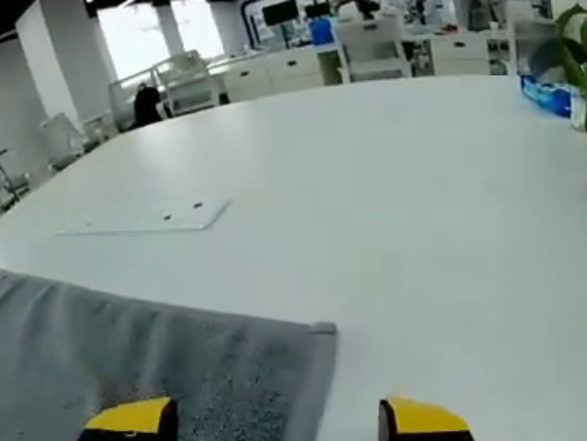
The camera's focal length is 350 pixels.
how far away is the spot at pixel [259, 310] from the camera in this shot 20.2 cm
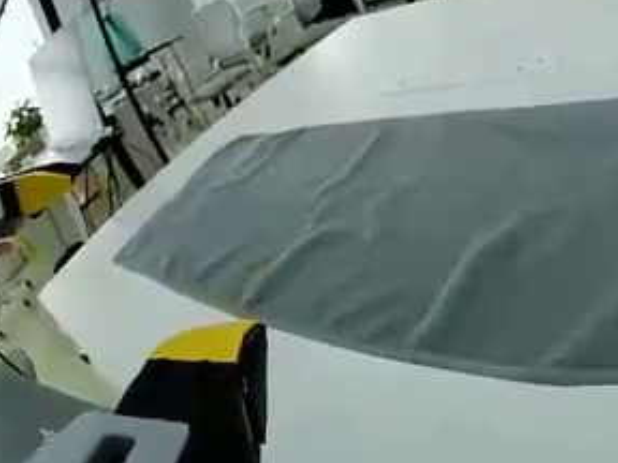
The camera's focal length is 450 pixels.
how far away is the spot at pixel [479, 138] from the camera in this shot 47.1 cm
